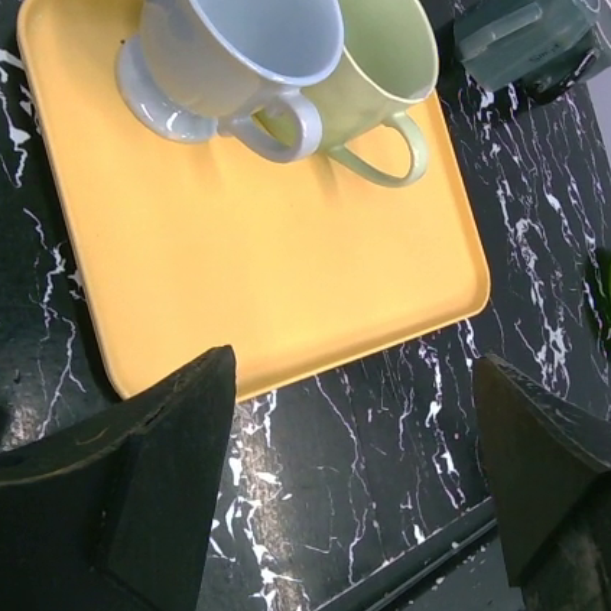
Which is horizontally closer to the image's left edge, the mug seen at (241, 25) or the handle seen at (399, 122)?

the mug

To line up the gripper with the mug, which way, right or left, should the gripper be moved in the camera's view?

left

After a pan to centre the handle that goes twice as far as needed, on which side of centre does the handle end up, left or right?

left

